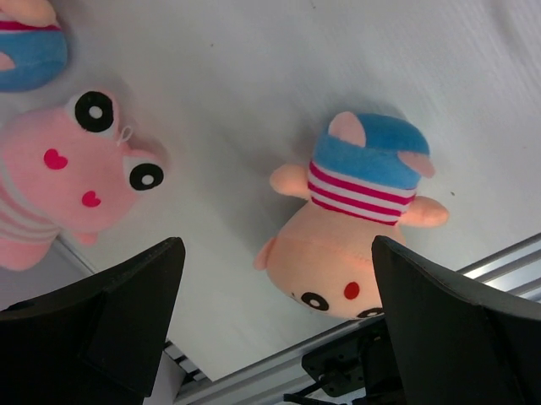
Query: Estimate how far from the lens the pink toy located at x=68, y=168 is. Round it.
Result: ~25 cm
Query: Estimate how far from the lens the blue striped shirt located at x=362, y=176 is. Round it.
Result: ~22 cm
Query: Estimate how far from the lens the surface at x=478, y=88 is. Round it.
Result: ~25 cm
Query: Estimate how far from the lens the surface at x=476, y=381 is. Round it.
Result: ~7 cm
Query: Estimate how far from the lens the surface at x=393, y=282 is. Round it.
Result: ~12 cm
